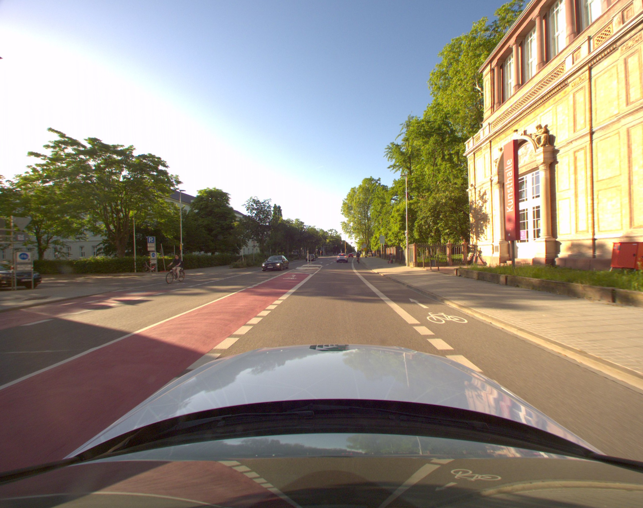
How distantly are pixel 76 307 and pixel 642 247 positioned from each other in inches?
762

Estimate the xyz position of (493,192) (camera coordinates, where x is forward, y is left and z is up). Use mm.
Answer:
(17748, -12349, 4397)

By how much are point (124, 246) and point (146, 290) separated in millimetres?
21147

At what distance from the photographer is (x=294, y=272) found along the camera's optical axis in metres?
18.9

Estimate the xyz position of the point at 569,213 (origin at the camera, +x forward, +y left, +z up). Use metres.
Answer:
(11.98, -12.12, 1.94)

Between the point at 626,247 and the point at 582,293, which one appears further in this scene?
the point at 626,247

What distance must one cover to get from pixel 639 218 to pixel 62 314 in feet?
64.3

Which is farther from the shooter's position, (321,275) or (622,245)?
(321,275)

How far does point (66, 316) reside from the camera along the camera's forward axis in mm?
6320

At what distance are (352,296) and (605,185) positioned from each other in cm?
1208

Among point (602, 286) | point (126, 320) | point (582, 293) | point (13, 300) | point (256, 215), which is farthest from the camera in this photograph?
point (256, 215)

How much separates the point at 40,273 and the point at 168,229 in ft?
40.6

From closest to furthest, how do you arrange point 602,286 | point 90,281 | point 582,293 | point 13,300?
point 602,286 → point 582,293 → point 13,300 → point 90,281

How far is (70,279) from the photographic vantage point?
70.8ft

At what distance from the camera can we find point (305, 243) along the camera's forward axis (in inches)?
2677

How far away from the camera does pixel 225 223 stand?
131ft

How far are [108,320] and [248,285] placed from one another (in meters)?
6.06

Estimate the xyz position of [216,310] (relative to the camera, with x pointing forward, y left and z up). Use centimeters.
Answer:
(631, 288, -151)

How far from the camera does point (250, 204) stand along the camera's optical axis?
3761cm

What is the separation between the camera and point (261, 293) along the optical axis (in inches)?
356

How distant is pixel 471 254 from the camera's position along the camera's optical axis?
2047 cm

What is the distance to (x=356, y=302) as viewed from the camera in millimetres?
7262

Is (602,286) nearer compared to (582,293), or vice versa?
(602,286)
